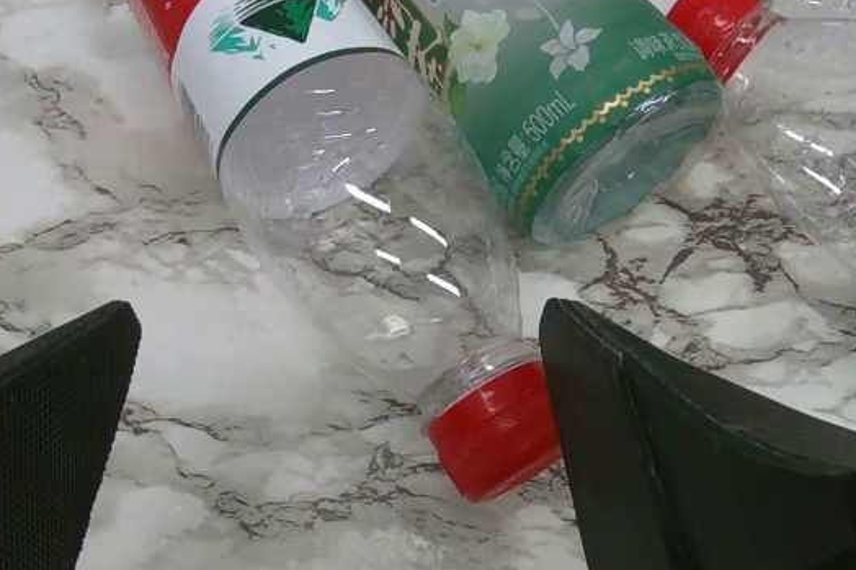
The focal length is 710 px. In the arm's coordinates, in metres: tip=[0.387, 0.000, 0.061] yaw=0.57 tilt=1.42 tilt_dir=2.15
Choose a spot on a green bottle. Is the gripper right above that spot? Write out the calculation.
Green bottle: pixel (579, 87)
Where the gripper would land: (357, 393)
Offset right in the image: about 0.058 m
Offset up in the image: about 0.051 m
Image right, in the arm's axes = (cos(yaw), sin(yaw)) = (cos(0.57), sin(0.57)) = (0.842, 0.540)
Image up, in the arm's axes = (-sin(yaw), cos(yaw)) = (-0.540, 0.842)
Move = offset right * image right + offset up * image up = 0.058 * (0.842, 0.540) + 0.051 * (-0.540, 0.842) = (0.021, 0.074) m
Goal = tip + move = (0.387, 0.000) + (0.021, 0.074) = (0.408, 0.074) m
Distance to move = sqrt(0.021^2 + 0.074^2) = 0.077 m
Lined up (within 0.02 m)? 0.077 >= 0.02, so no
